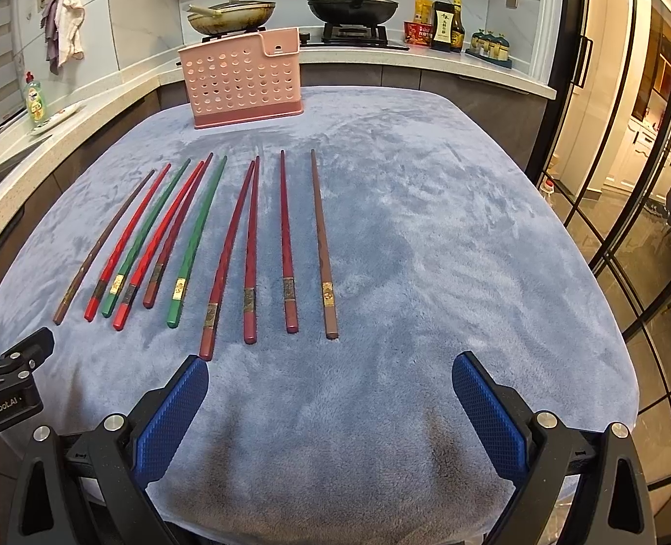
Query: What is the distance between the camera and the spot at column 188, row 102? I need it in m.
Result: 0.748 m
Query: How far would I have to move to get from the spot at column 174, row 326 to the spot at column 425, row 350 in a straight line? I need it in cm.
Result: 16.1 cm
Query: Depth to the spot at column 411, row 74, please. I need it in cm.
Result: 73.9 cm
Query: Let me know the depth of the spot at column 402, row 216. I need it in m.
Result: 0.249 m
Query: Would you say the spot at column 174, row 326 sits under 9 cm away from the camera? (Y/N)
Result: N
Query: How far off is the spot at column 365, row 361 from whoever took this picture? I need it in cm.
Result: 16.6 cm
